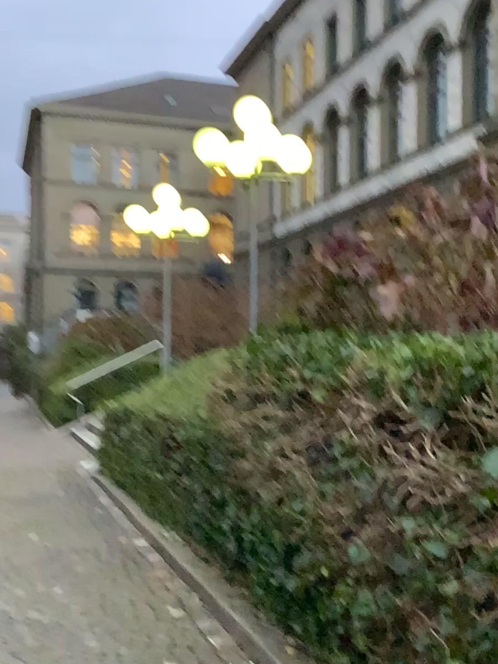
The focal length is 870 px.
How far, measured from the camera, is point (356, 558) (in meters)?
3.26

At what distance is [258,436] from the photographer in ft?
15.7

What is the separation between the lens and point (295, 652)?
4033mm

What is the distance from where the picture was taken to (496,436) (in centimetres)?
267

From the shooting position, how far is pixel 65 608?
491 cm

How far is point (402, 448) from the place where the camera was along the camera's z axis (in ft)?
10.5

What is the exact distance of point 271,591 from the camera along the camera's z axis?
14.0 ft

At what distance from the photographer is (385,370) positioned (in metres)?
3.47
